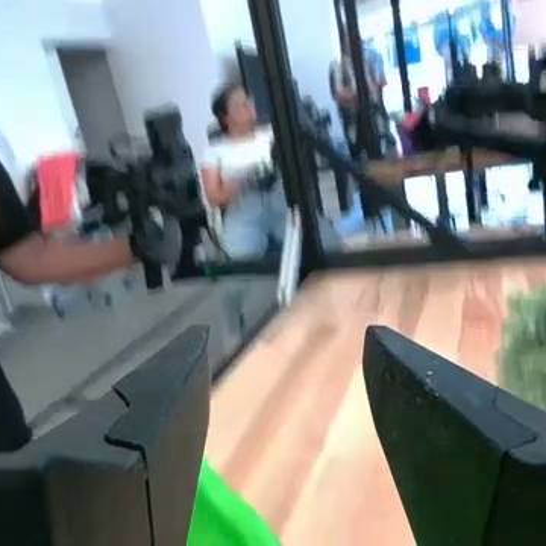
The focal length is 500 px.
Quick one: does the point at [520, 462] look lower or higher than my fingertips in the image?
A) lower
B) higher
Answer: A
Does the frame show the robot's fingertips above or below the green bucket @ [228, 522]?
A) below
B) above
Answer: B
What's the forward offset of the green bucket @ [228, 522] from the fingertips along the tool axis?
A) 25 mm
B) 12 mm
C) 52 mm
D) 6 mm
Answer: A
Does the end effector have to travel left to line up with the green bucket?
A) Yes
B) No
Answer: A
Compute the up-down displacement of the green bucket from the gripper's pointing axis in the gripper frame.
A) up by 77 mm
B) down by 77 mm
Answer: B
